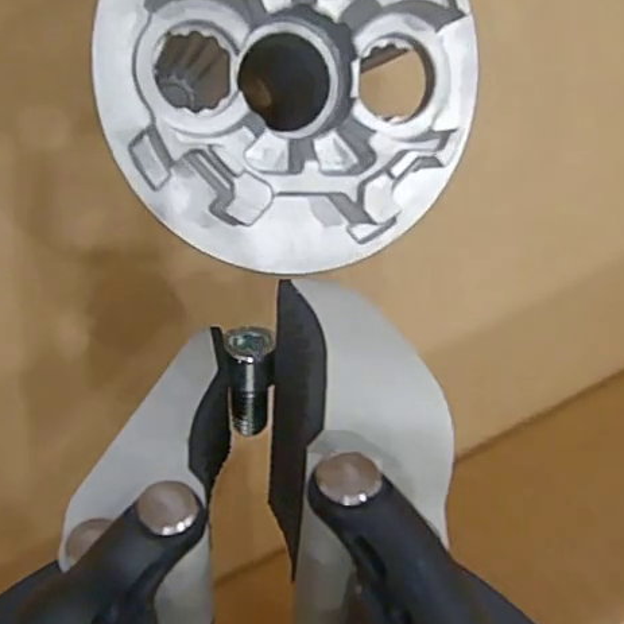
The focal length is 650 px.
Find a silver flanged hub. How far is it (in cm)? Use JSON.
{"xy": [258, 2], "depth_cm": 9.1}
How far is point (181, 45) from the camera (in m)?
0.094
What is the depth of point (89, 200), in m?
0.145
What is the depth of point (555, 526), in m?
0.160
